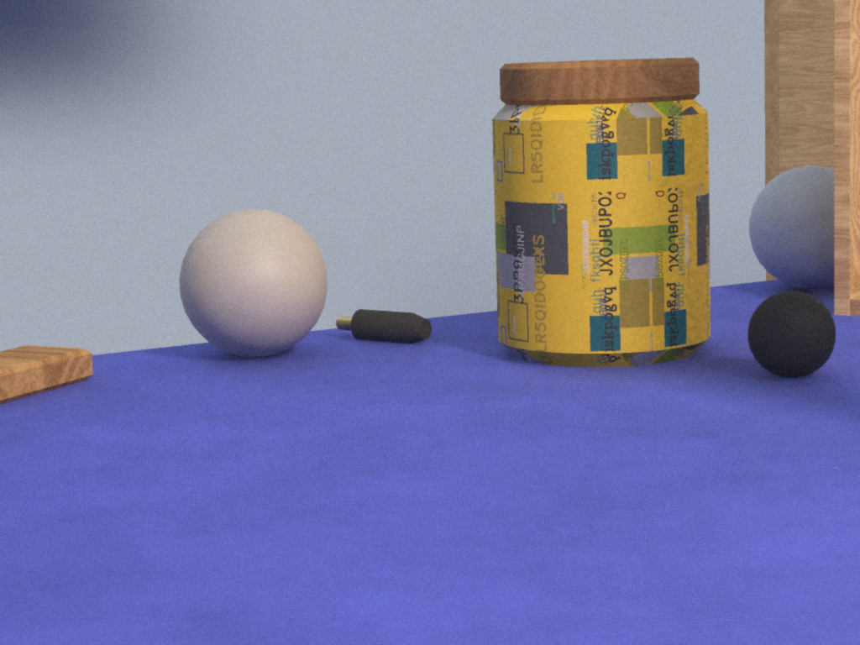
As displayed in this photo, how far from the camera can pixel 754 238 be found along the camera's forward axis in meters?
0.84

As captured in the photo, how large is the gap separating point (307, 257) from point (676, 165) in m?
0.14

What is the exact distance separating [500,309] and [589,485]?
8.14 inches

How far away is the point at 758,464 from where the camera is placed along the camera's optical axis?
19.67 inches

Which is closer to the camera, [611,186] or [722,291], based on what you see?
[611,186]

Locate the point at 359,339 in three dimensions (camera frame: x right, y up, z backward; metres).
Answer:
(-0.029, -0.007, -0.739)

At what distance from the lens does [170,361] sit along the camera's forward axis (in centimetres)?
70.2

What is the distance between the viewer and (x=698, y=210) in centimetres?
66.2

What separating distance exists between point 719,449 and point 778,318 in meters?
0.11

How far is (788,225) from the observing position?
82.3 cm

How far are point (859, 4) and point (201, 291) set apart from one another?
0.29 meters

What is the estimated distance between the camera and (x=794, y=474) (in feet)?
1.59

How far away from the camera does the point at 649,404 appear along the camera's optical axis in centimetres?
58.8

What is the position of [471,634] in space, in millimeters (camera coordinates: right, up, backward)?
(8, -61, -361)

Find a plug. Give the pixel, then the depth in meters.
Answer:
(386, 326), 0.724 meters

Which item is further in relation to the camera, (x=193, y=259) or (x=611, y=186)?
(x=193, y=259)

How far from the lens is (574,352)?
654mm

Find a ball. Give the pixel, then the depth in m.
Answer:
(791, 334), 0.610 m

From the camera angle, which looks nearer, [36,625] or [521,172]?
[36,625]
